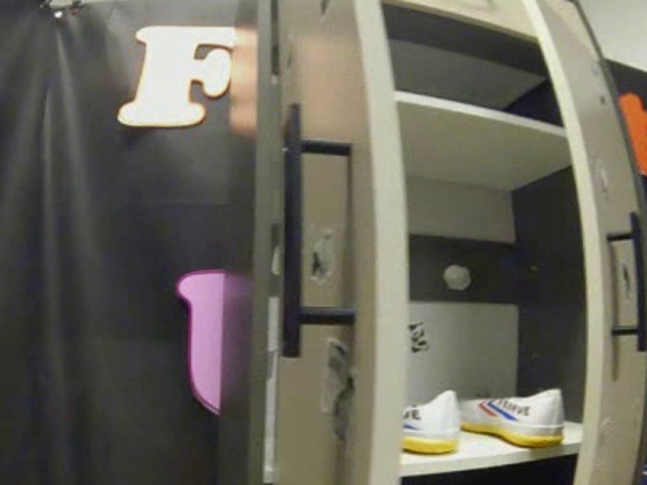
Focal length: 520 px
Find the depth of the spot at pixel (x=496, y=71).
29.1 inches from the camera.
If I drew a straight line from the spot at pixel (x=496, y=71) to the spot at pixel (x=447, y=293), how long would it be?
It's about 16.1 inches.
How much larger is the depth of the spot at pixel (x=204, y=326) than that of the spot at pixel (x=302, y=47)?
About 17.4 inches further away.
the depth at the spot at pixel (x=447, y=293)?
Approximately 31.8 inches.
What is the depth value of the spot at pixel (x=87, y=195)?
Maybe 34.9 inches.
